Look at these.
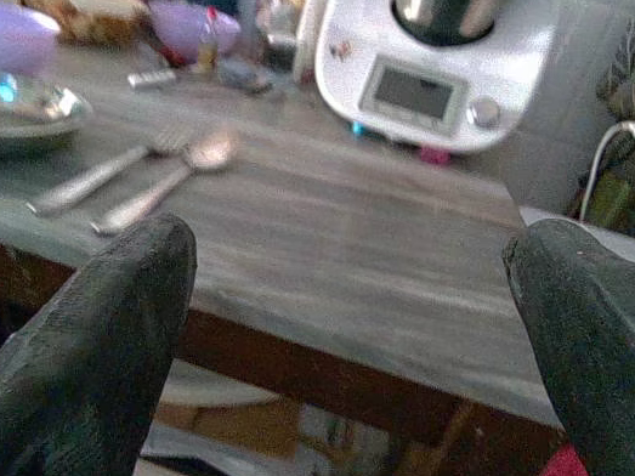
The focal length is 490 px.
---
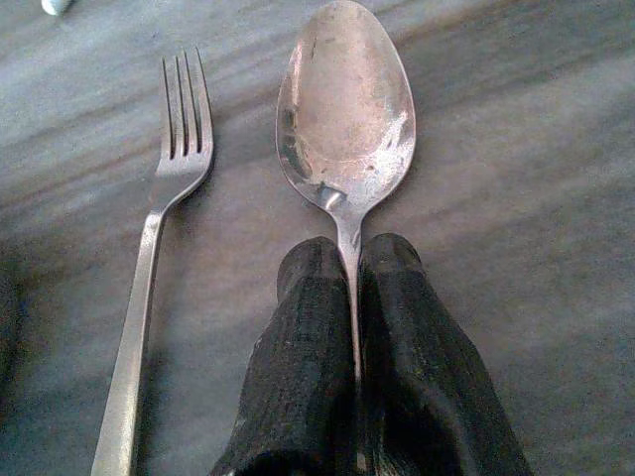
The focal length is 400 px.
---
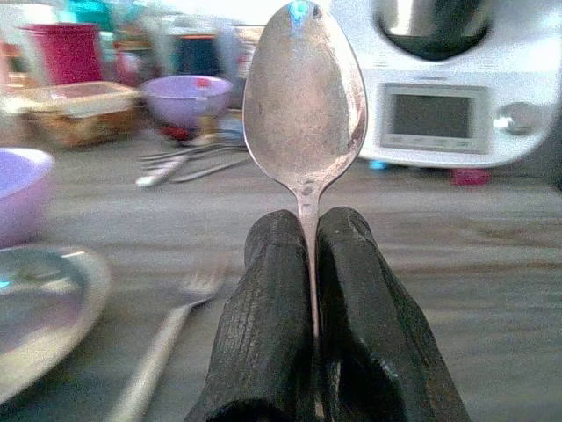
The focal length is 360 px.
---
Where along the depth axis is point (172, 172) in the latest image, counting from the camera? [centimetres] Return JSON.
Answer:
{"result_cm": 42.4}
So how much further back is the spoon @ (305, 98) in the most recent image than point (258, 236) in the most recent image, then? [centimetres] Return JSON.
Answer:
{"result_cm": 3.3}
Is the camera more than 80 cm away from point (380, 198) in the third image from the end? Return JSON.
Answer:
{"result": false}
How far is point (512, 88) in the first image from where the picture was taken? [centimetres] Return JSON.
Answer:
{"result_cm": 59.3}
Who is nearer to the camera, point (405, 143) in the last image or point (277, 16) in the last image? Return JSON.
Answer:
{"result": "point (277, 16) in the last image"}
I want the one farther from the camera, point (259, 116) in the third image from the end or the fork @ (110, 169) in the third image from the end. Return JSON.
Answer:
{"result": "point (259, 116) in the third image from the end"}
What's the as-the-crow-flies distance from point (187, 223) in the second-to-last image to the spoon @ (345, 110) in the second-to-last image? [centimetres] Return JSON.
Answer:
{"result_cm": 5.9}
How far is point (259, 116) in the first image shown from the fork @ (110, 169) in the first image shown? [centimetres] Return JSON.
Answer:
{"result_cm": 26.1}
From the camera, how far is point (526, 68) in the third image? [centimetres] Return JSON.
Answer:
{"result_cm": 39.9}
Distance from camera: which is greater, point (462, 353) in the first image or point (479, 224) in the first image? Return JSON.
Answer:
{"result": "point (479, 224) in the first image"}
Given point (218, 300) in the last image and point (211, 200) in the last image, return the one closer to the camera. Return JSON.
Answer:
{"result": "point (218, 300) in the last image"}
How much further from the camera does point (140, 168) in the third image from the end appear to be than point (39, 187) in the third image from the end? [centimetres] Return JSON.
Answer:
{"result_cm": 5.9}
